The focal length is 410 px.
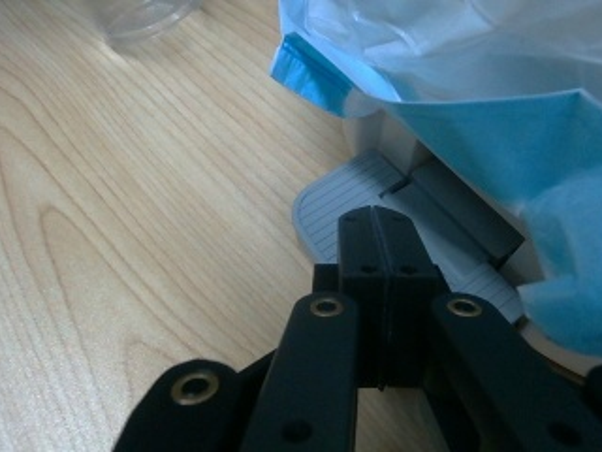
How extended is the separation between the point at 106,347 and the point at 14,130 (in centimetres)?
10.1

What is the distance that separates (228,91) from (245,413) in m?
0.146

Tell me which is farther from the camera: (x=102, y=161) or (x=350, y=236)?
(x=102, y=161)

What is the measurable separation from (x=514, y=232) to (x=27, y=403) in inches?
5.06

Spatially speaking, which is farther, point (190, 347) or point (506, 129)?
point (190, 347)

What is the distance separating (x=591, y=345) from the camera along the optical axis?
66 millimetres

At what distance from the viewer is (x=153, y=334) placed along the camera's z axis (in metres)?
0.117

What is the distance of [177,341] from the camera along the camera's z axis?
116 mm

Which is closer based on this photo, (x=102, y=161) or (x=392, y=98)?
(x=392, y=98)

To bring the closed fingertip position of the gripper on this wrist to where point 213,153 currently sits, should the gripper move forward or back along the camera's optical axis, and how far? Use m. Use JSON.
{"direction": "forward", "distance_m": 0.045}

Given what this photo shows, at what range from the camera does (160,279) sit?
0.416 feet

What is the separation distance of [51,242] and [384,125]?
0.366 ft

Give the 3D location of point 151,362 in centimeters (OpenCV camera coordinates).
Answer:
(-4.0, 3.7, 11.3)

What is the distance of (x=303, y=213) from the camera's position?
12.7 centimetres

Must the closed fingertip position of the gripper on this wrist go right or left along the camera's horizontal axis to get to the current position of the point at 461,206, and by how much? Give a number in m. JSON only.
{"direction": "right", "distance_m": 0.026}

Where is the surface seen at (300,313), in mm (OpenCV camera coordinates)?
(0, 15, 70)

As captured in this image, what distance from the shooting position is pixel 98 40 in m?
0.198

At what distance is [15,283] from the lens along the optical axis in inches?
4.99

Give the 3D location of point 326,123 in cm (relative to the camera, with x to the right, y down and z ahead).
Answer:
(1.1, -4.2, 16.6)

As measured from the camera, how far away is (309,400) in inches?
2.04

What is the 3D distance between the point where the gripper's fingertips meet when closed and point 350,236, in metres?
0.022

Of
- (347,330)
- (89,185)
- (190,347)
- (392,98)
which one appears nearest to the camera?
(347,330)

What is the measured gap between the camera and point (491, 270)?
9.6 cm

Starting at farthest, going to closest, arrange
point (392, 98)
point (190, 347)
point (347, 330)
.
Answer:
1. point (190, 347)
2. point (392, 98)
3. point (347, 330)

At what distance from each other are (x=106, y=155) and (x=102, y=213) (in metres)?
0.027

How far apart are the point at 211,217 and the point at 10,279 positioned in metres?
0.061

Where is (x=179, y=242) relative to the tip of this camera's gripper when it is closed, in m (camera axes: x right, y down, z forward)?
(-0.056, -0.001, 0.023)
